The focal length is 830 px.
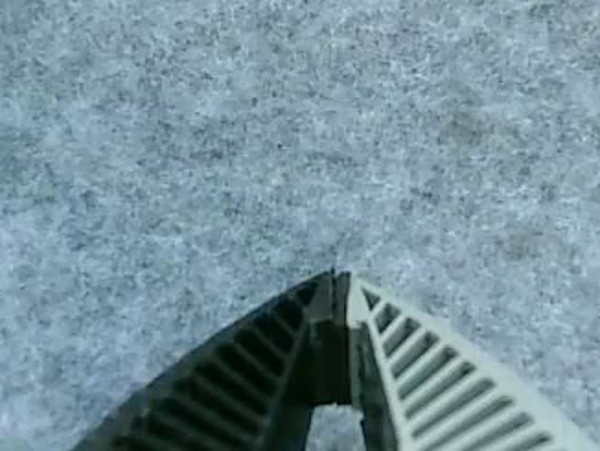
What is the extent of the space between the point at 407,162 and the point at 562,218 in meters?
0.027

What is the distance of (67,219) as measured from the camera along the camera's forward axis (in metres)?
0.142

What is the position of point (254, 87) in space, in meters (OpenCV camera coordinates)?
(-0.008, -0.023, 0.139)

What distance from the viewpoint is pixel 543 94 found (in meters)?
0.132

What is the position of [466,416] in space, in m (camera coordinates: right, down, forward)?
(0.018, 0.021, 0.091)

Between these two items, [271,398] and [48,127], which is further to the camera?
[48,127]

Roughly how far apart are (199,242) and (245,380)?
40mm

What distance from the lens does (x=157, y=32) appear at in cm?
14.1

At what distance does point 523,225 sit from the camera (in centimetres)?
13.1

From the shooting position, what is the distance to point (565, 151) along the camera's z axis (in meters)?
0.131

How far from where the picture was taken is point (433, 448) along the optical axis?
87 mm

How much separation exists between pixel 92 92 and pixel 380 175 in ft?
0.165

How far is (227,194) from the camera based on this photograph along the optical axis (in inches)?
5.45

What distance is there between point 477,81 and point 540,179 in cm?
1.9

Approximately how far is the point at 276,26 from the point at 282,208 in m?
0.031

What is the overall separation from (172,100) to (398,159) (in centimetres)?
3.9

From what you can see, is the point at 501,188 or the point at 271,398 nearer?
the point at 271,398

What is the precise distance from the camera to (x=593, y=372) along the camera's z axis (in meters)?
0.129

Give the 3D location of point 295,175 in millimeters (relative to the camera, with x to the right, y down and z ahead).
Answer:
(-1, -8, 137)

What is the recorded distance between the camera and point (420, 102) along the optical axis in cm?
13.4

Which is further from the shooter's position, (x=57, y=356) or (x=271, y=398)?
(x=57, y=356)
